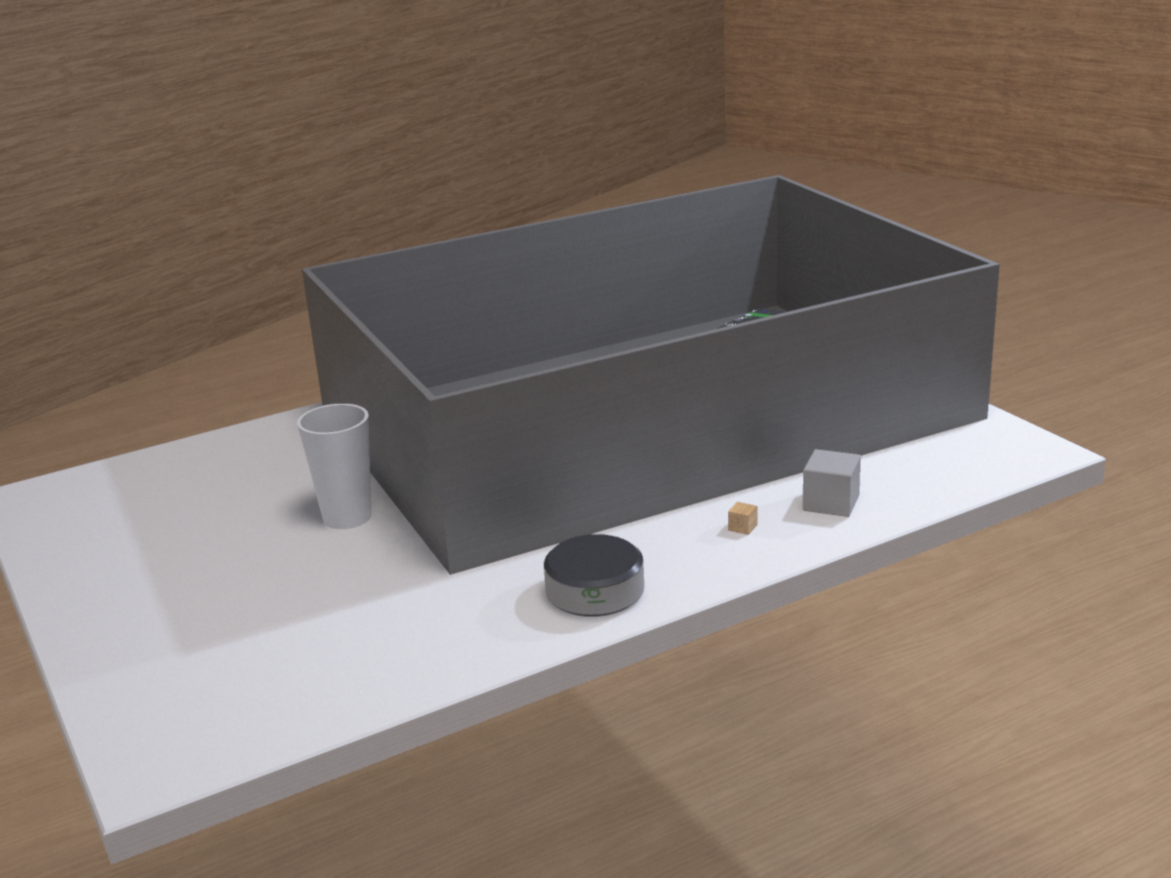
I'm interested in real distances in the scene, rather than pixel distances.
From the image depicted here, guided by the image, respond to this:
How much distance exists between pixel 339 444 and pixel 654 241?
0.549m

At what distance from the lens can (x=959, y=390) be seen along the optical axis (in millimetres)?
1431

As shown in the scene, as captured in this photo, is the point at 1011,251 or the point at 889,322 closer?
the point at 889,322

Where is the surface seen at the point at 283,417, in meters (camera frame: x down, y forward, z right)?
(-0.025, 1.567, -0.337)

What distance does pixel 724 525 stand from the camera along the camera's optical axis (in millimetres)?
1296

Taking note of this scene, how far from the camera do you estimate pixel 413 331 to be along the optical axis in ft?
5.166

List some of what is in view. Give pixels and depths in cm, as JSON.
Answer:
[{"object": "cup", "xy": [339, 462], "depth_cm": 129.1}, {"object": "block", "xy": [743, 518], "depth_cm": 127.2}]

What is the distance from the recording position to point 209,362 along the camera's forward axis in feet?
12.855

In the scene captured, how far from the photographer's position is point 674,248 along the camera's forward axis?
1.684m

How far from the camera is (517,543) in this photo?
1.263 metres

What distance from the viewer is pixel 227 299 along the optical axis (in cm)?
402.2

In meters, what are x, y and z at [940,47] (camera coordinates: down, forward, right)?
(-1.384, 4.958, 1.253)

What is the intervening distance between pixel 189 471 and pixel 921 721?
1370mm

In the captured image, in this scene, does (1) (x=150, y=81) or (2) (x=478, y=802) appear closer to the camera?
(2) (x=478, y=802)

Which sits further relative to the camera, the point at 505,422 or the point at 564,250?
the point at 564,250

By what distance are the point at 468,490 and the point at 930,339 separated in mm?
494

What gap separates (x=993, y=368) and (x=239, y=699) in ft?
9.332

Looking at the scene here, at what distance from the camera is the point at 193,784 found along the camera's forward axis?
1.005 m
